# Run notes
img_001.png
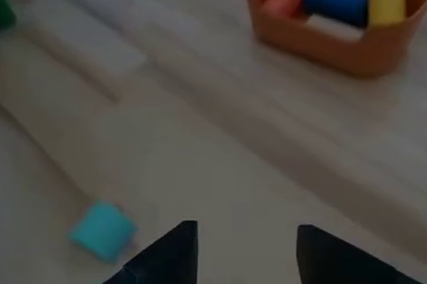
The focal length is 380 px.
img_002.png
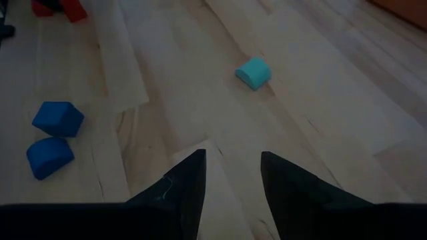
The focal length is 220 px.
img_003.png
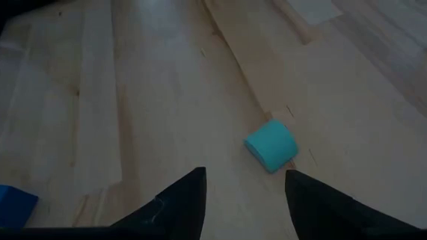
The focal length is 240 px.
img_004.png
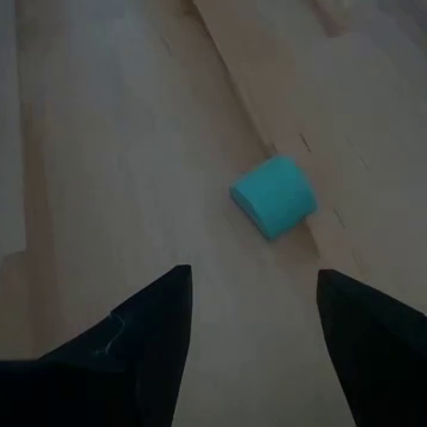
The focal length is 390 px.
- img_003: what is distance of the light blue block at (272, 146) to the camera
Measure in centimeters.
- About 18.6 centimetres
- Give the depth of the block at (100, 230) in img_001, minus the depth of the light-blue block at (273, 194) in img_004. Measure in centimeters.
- 6.4 centimetres
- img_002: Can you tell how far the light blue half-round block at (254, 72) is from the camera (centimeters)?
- About 25.6 centimetres
